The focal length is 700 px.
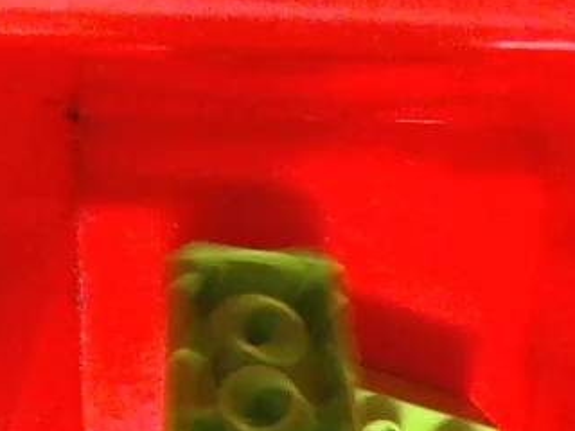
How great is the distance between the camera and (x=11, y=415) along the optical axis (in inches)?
4.19

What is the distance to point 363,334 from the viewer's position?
0.150 m

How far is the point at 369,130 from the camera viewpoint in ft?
0.480

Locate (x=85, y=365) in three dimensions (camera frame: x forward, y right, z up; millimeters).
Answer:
(148, -43, -32)

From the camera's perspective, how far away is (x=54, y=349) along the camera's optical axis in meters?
0.129

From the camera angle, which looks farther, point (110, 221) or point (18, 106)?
point (110, 221)

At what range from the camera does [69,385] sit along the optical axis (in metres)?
0.139

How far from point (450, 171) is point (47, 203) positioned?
8.0 cm

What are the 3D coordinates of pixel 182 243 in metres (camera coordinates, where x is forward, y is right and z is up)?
(0.147, -0.022, -0.006)

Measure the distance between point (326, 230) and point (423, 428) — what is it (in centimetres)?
4.5

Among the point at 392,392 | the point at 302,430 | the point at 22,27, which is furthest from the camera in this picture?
the point at 392,392

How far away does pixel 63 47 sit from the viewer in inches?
2.86

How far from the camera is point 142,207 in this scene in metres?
0.146

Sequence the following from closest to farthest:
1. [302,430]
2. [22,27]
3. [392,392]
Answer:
[22,27] → [302,430] → [392,392]

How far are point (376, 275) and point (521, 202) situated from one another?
0.034 metres

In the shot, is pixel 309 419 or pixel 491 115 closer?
pixel 309 419

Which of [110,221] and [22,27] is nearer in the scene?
[22,27]

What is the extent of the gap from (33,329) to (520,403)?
0.102 meters

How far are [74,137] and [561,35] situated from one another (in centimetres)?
9.8

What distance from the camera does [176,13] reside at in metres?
0.070

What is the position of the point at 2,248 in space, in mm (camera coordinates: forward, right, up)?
(103, -42, -5)

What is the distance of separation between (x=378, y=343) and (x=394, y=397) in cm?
2.0

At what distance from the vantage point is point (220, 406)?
0.338 feet
